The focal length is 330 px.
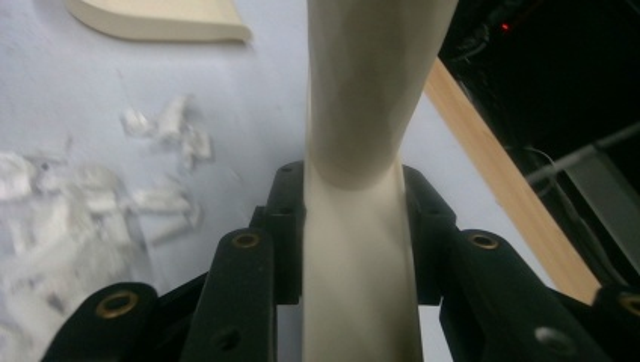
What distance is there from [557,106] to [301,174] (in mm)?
1586

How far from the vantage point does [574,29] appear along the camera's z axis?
1.27 m

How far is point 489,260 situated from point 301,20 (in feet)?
0.81

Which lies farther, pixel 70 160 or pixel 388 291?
pixel 70 160

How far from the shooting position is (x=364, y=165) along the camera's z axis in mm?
93

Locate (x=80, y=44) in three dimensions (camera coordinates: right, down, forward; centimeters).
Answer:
(-12.4, -7.1, 16.9)

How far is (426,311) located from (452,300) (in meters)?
0.12

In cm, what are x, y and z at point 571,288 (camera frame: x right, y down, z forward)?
(21.5, 9.1, 27.7)

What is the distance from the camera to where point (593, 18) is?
3.980 feet

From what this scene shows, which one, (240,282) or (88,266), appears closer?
(240,282)

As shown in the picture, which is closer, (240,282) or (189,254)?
(240,282)

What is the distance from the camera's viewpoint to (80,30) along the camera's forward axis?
0.565ft

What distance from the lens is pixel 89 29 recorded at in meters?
0.17

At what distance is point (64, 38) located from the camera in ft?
0.55

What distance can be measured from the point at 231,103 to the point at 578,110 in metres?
1.52

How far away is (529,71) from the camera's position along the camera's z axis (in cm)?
140.5

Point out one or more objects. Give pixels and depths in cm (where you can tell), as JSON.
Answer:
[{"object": "dustpan", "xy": [159, 18], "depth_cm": 17.6}, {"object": "brush handle", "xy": [370, 91]}]

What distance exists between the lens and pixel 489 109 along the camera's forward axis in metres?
1.55
